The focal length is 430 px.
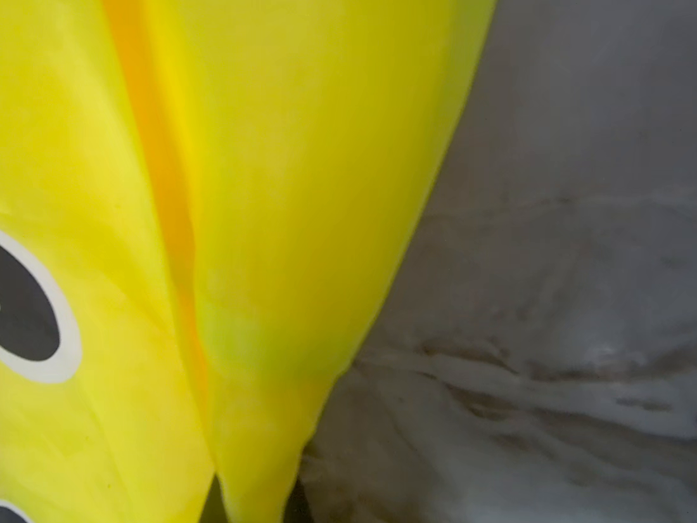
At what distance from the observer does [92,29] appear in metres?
0.068

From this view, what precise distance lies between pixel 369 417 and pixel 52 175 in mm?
97

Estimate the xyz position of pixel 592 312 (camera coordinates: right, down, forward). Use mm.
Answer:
(49, 10, 103)

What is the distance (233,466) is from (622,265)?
0.280 ft

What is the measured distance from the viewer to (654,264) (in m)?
0.099

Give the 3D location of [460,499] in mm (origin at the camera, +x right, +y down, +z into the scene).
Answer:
(26, 56, 119)

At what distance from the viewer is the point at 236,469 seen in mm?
78

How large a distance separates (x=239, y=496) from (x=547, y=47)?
0.101m

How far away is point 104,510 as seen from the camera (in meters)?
0.114

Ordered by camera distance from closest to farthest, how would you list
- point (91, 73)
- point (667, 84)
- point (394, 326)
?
point (91, 73) < point (667, 84) < point (394, 326)

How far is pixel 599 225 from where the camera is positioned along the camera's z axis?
99 mm

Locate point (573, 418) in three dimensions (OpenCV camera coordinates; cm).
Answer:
(4.7, 3.2, 10.8)

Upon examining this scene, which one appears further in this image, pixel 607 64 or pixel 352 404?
pixel 352 404

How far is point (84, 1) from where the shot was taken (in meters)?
0.067

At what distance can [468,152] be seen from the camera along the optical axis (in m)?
0.101

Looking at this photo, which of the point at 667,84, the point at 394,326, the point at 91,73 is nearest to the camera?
the point at 91,73

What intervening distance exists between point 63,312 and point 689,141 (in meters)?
0.136

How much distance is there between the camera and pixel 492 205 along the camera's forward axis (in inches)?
4.04

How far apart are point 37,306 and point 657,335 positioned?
13.9 cm

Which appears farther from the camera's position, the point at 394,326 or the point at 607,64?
the point at 394,326

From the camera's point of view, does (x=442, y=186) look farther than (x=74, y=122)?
Yes

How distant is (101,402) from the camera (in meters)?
0.103
